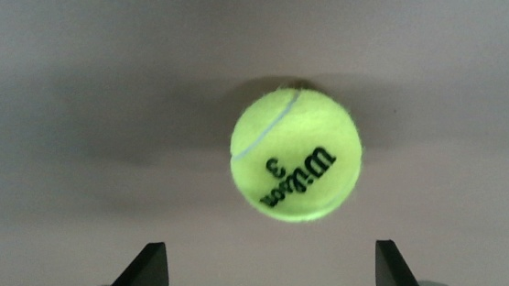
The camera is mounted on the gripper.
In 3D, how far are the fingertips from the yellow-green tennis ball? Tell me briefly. The separation between the fingertips and the yellow-green tennis ball measures 1.9 inches.
